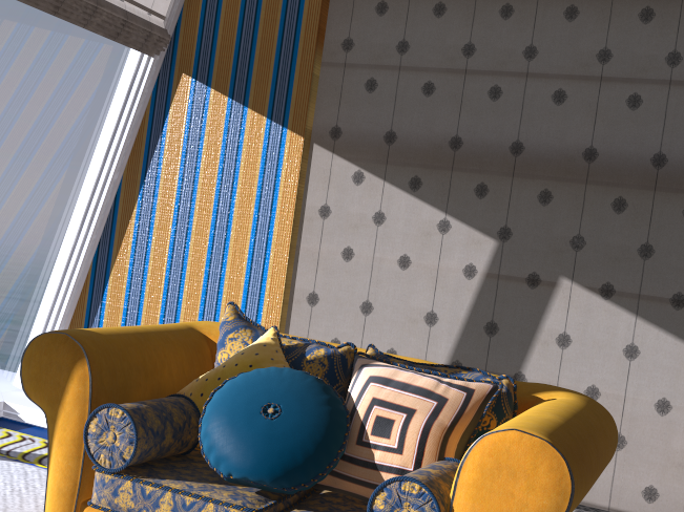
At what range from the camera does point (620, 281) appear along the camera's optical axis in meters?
4.47

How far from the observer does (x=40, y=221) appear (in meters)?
29.2

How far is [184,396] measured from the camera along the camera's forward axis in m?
3.24

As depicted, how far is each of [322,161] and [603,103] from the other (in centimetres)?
146

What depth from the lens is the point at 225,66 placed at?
17.1 ft

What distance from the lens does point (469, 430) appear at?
117 inches

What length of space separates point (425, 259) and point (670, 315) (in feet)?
3.91

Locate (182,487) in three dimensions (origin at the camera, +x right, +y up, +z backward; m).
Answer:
(-0.50, -0.72, -2.87)

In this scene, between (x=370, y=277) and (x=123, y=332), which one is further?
(x=370, y=277)

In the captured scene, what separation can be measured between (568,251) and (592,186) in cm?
33

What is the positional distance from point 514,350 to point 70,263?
260 centimetres

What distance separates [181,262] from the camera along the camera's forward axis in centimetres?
528

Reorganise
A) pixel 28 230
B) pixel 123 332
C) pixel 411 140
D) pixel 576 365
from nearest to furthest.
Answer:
pixel 123 332 → pixel 576 365 → pixel 411 140 → pixel 28 230

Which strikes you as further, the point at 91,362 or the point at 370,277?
the point at 370,277

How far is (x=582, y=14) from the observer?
4.57 metres

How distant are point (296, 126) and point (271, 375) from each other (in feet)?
7.62

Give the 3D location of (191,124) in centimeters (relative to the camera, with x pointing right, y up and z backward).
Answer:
(-86, 75, -528)

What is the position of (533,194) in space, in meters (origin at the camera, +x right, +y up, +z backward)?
(0.93, 0.30, -4.62)

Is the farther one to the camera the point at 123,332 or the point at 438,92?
the point at 438,92

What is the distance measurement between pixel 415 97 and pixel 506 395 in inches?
85.8

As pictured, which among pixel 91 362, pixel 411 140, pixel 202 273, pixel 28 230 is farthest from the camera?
pixel 28 230

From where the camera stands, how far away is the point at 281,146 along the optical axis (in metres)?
5.08

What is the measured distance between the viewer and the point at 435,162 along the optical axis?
4.80 m
